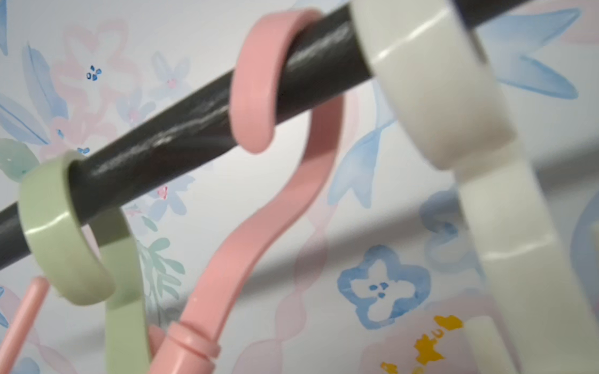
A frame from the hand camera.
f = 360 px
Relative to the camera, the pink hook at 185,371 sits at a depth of 2.7 in.
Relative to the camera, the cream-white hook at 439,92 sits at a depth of 2.9 in.
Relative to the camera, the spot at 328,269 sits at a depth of 12.1 in.
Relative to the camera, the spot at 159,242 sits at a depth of 12.9 in.
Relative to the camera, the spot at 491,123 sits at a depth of 3.1 in.
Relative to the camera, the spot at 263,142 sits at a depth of 3.4 in.
